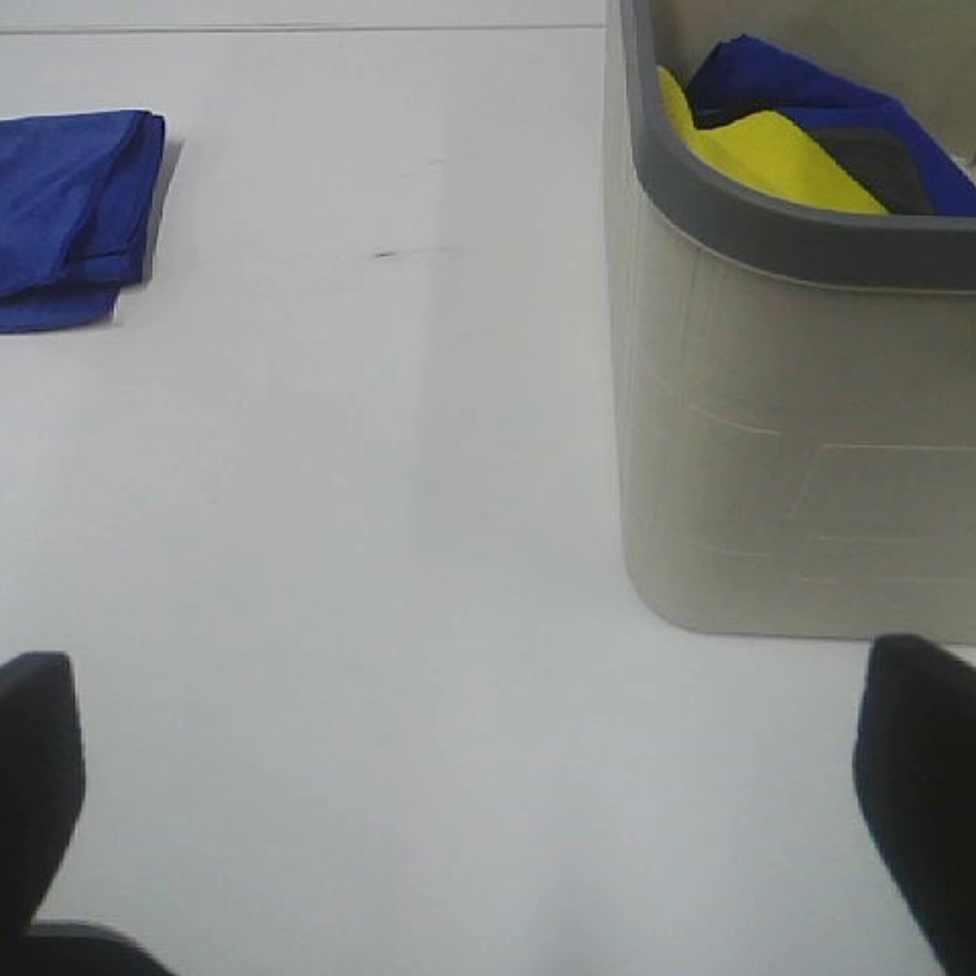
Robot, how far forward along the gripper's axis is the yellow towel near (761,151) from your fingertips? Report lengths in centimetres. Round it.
37
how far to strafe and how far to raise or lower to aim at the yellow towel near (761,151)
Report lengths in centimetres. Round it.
right by 14 and up by 3
